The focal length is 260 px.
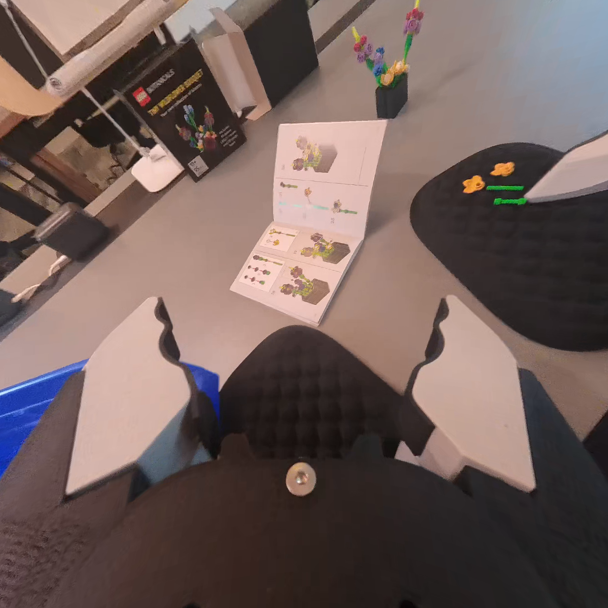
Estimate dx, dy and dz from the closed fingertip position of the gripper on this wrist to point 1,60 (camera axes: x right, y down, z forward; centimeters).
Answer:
(-37.5, -29.3, 17.3)

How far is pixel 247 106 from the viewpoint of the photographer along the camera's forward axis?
47.2 cm

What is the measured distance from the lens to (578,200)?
0.603ft

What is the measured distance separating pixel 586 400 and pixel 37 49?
0.658m

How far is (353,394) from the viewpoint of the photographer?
180 millimetres

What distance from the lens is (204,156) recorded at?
40.4 cm

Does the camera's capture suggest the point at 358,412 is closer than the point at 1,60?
Yes

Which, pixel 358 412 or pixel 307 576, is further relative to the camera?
pixel 358 412

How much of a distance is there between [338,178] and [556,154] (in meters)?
0.175

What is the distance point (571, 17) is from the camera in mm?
293

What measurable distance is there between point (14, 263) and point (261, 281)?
8.459 ft

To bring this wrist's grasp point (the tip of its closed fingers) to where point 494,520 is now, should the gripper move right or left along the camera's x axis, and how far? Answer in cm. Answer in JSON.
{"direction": "right", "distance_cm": 3.6}

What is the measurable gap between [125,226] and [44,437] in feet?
1.583

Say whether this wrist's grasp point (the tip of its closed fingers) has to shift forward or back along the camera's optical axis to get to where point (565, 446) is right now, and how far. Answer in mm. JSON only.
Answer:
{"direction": "back", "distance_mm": 86}

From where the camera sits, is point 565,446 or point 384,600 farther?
point 565,446

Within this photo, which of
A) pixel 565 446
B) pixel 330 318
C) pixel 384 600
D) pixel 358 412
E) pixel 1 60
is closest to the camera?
pixel 384 600

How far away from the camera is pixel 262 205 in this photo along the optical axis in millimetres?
338

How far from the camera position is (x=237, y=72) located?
1.391 ft

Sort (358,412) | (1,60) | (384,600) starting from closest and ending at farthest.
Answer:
(384,600) → (358,412) → (1,60)

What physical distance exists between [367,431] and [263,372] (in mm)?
91

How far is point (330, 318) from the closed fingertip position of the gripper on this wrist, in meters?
0.096

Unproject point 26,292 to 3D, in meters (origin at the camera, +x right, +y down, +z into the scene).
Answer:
(-0.472, -0.019, 0.434)

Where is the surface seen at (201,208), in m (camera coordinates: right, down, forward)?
(-0.154, -0.145, 0.385)

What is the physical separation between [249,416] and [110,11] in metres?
0.539

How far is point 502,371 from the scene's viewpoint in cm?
7.7

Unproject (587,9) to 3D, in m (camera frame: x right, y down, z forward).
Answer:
(0.323, -0.335, 0.290)

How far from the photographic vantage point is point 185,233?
370 millimetres
